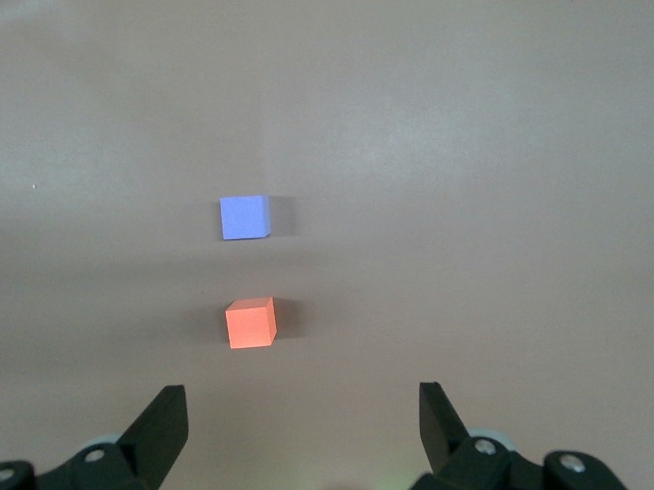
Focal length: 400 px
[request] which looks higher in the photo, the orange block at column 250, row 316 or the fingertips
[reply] the orange block at column 250, row 316
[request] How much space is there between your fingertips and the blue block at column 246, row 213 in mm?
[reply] 432 mm
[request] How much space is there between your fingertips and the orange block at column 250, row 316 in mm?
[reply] 448 mm
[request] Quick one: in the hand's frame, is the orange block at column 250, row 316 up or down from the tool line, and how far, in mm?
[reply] 96 mm down
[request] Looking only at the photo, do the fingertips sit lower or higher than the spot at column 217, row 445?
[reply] higher
